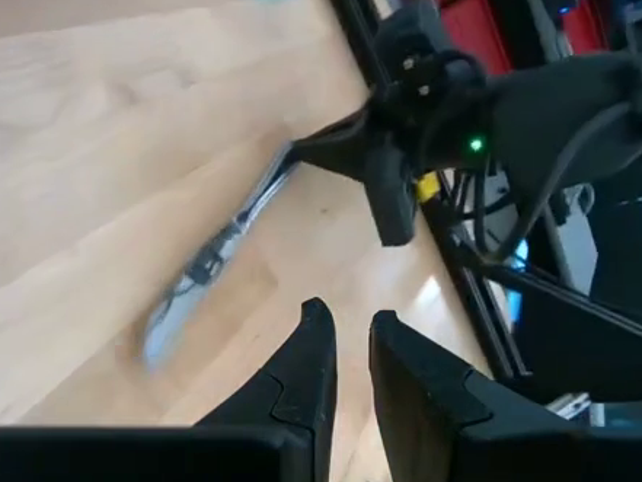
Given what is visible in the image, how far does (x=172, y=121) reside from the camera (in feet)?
0.900

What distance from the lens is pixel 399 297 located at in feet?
1.525

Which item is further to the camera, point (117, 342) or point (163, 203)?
point (163, 203)

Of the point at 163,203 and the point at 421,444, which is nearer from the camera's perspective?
the point at 421,444

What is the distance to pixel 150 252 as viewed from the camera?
241mm

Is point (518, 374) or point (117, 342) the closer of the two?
point (117, 342)

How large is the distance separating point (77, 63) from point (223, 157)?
0.099 metres

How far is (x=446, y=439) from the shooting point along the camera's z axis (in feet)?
0.204

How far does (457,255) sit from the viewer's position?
1.903 feet

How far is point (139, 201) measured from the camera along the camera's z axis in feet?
0.796

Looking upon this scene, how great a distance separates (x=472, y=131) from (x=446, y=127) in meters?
0.016

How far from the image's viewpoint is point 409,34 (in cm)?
26.8

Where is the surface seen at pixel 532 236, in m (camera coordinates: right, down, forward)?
(0.405, -0.008, 0.919)

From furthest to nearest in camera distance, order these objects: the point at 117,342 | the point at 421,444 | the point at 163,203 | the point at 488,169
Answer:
the point at 488,169 → the point at 163,203 → the point at 117,342 → the point at 421,444

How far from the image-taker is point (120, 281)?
223 millimetres

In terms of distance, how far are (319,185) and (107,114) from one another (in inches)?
7.42

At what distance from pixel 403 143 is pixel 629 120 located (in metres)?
0.125

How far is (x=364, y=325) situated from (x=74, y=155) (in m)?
0.262

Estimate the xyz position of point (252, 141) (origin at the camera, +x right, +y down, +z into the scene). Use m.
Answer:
(-0.048, -0.069, 0.331)

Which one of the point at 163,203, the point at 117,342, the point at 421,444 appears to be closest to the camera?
the point at 421,444

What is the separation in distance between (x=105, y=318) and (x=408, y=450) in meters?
0.178

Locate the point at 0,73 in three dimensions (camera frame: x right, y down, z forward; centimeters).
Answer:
(-13.8, -7.2, 19.8)

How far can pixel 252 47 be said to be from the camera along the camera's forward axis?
14.06 inches
